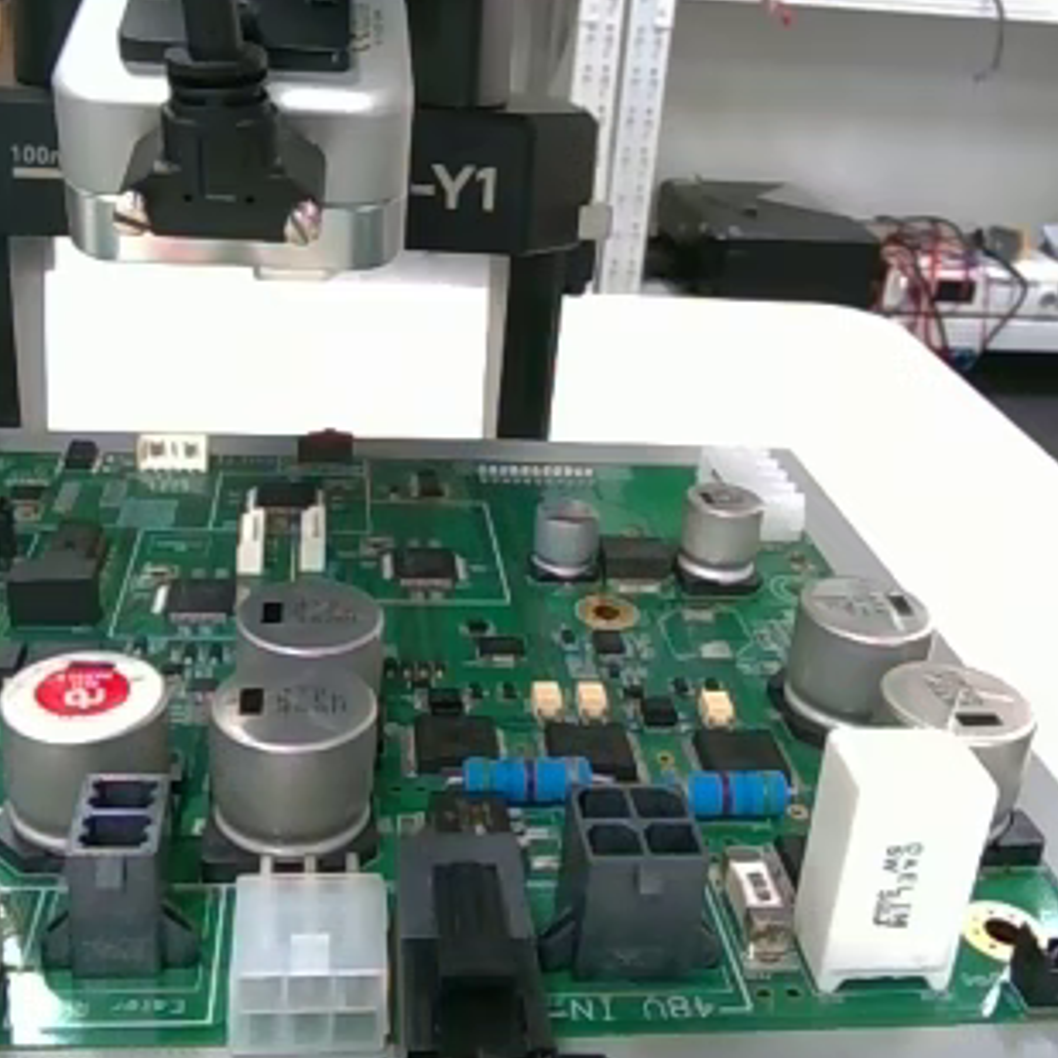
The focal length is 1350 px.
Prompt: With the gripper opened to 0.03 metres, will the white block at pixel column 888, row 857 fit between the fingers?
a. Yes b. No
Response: a. Yes

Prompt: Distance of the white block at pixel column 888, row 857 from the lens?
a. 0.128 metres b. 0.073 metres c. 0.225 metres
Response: a. 0.128 metres

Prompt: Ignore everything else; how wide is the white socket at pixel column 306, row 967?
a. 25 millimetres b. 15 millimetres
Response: b. 15 millimetres

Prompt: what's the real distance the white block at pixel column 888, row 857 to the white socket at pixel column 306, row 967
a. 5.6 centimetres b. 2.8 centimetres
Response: a. 5.6 centimetres

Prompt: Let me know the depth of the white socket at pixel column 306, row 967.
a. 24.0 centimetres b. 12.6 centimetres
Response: b. 12.6 centimetres

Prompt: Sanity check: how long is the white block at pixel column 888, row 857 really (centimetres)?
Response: 2.5 centimetres

